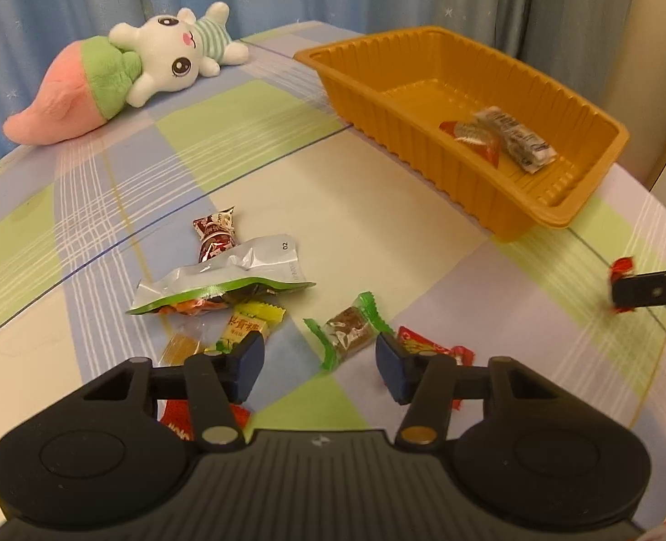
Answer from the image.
[request] Is the orange plastic tray at pixel (570, 204) nearer than 6.9 centimeters to the camera or not? Reply YES or NO.
[reply] NO
[request] Identify the one closer to the camera: the green-ended bar at pixel (349, 336) or the dark red candy at pixel (215, 236).
[reply] green-ended bar
[request] Is the point at (168, 298) nearer to the camera than the pink carrot at pixel (124, 72), or the other way round?
[reply] point at (168, 298)
[request] Of the two, the point at (317, 478) and the silver-green pouch at pixel (233, 281), which is closest to the camera?
[reply] point at (317, 478)
[request] If I'm looking through this camera, how far away is the point at (97, 148) in centimetres? Leave out the unit.
[reply] 32.6
